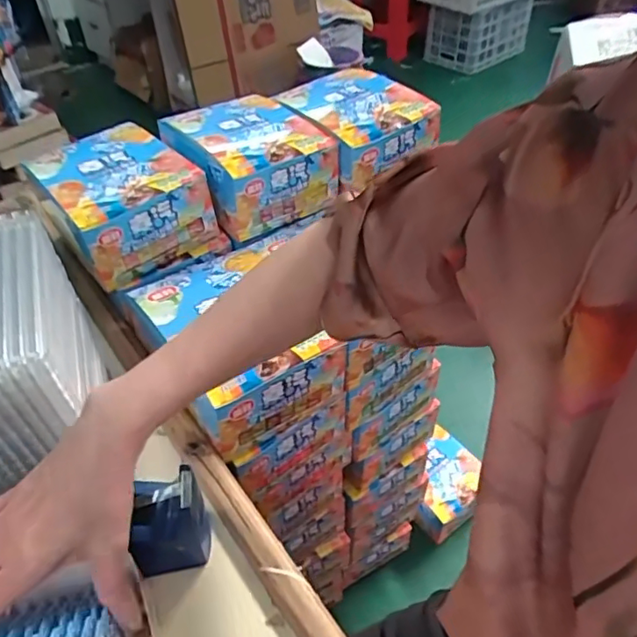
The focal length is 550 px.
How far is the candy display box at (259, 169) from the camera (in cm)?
71.9
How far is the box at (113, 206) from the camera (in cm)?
66.6
